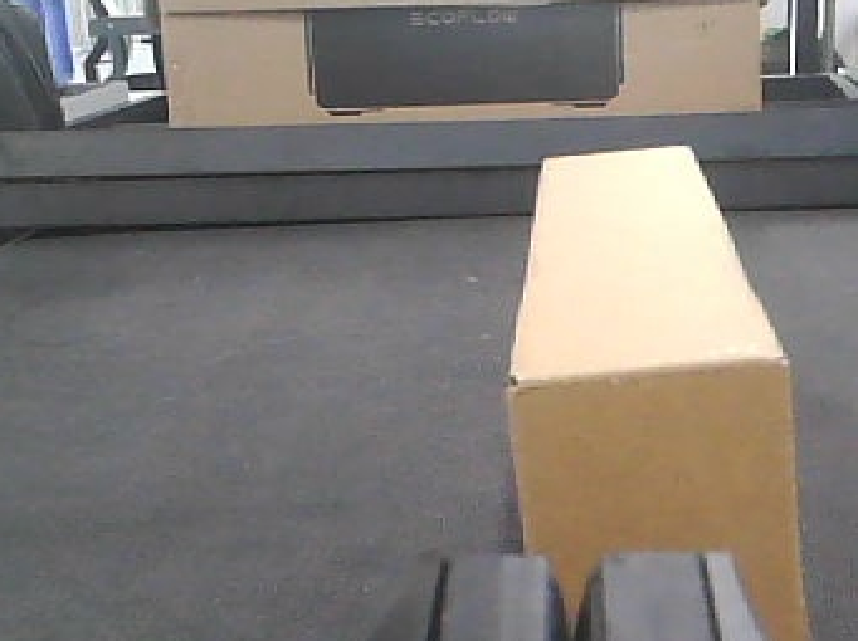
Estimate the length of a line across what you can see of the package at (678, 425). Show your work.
Physical size ≈ 5.5 cm
Endpoints: (512, 437), (793, 417)
Apparent size = √((793 − 512)² + (437 − 417)²) = 282 px
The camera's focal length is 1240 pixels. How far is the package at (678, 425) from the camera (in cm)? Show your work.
Distance from the camera = focal length × physical size ÷ apparent size = 1240 × 5.5 ÷ 282 = 24.2 cm
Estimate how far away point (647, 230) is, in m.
0.334
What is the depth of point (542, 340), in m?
0.253
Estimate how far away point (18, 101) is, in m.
1.188
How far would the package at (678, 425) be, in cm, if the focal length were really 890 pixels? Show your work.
Distance from the camera = focal length × physical size ÷ apparent size = 890 × 5.5 ÷ 282 = 17.4 cm
